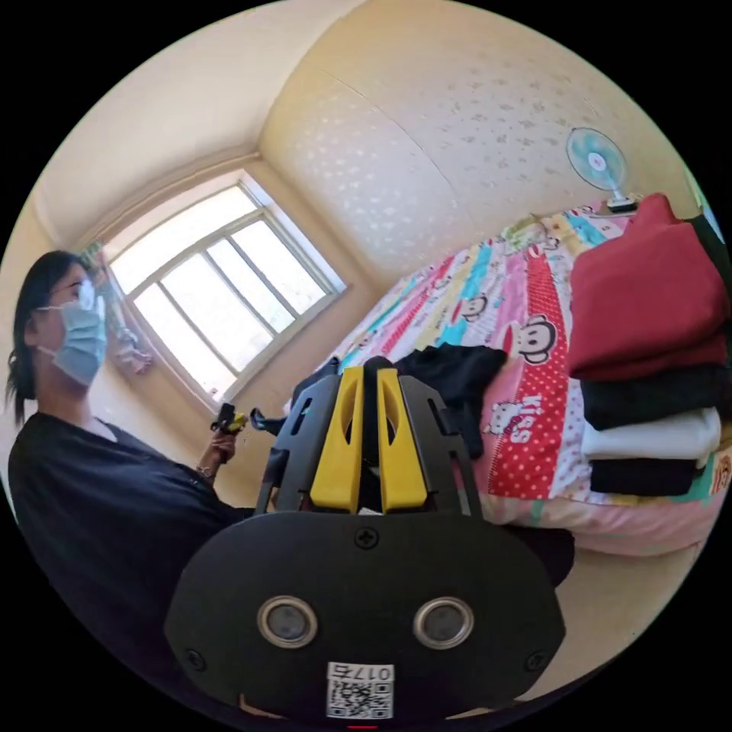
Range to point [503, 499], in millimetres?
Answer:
around 297 millimetres
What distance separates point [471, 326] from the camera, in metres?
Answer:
around 0.760 metres
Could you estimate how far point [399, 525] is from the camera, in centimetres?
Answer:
around 4.7 centimetres
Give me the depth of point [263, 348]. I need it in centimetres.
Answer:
around 203.7 centimetres
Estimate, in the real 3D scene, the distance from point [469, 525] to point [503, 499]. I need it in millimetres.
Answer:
around 381 millimetres
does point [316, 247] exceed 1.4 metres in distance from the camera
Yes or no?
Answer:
yes
